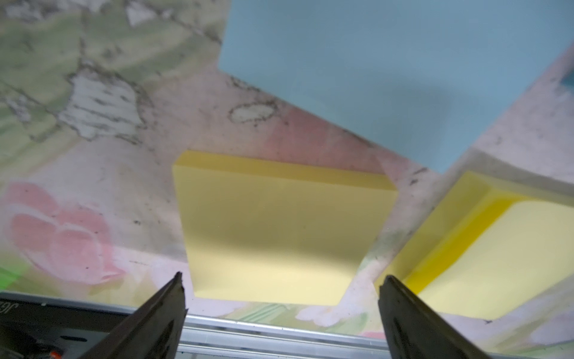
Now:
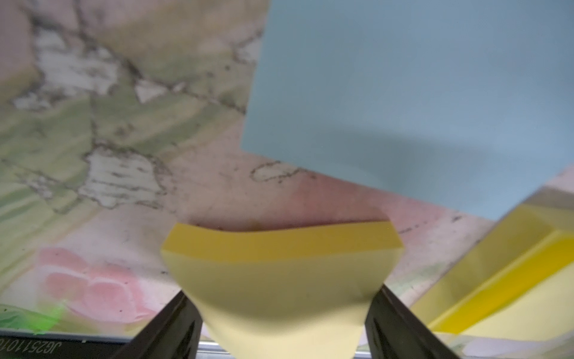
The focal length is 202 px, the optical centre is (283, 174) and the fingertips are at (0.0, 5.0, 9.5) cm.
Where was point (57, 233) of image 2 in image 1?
[30, 165]
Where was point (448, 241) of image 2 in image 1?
[407, 206]
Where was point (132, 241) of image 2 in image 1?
[108, 181]
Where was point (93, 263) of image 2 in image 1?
[64, 204]
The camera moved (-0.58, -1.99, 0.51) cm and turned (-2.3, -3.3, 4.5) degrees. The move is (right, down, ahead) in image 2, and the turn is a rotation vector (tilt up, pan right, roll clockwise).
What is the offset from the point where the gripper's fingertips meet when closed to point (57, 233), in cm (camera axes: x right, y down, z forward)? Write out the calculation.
Same point in image 1: (30, 165)
Lens distortion: small
Without the rotation = (30, 165) rotated by (2.3, 3.3, -4.5) degrees = (58, 176)
Disparity in y = 176 - 233 = -57 px
Pixels from centre = 176 - 174 = 2 px
Depth = (focal length × move down - pixels from centre × move ahead) / disparity = (202 × (-1.99) - 2 × 0.51) / (-57) = (-401.98 - 1.02) / (-57) = -403 / (-57) = 7.1 cm
Right of the camera ≈ -7.9 cm
Down from the camera ≈ 1.9 cm
Offset = (right, down, depth) - fingertips = (-7.9, 1.9, 7.1) - (0.0, 5.0, 9.5) = (-7.9, -3.1, -2.4) cm
Would closing now pinch that exact spot? no
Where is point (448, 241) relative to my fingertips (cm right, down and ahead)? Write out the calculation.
Same point in image 1: (407, 206)
Lens distortion: small
Without the rotation = (407, 206) rotated by (2.3, 3.3, -4.5) degrees = (425, 188)
Disparity in y = 188 - 241 = -53 px
Pixels from centre = 188 - 174 = 14 px
Depth = (focal length × move down - pixels from centre × move ahead) / disparity = (202 × (-1.99) - 14 × 0.51) / (-53) = (-401.98 - 7.14) / (-53) = -409.12 / (-53) = 7.7 cm
Right of the camera ≈ 6.4 cm
Down from the camera ≈ 2.4 cm
Offset = (right, down, depth) - fingertips = (6.4, 2.4, 7.7) - (0.0, 5.0, 9.5) = (6.4, -2.6, -1.8) cm
Would closing now pinch that exact spot? no
